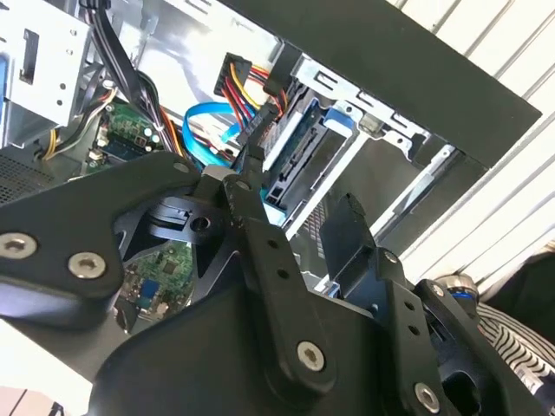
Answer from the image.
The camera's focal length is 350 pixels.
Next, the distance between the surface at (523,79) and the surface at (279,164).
0.275 metres.
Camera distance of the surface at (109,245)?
0.073 metres.
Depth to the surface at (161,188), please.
0.097 metres.
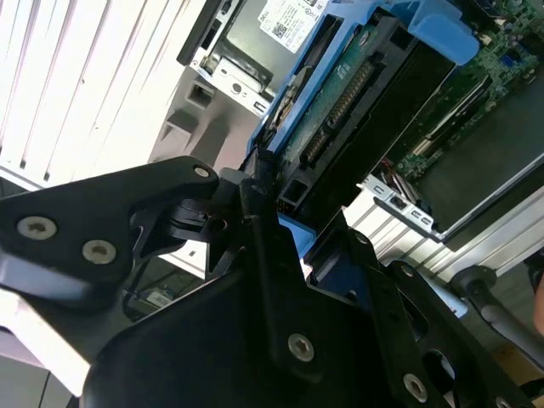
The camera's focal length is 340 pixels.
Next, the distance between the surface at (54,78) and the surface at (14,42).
0.062 metres.
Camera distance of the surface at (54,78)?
0.476 metres.
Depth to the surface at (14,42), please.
0.453 metres.
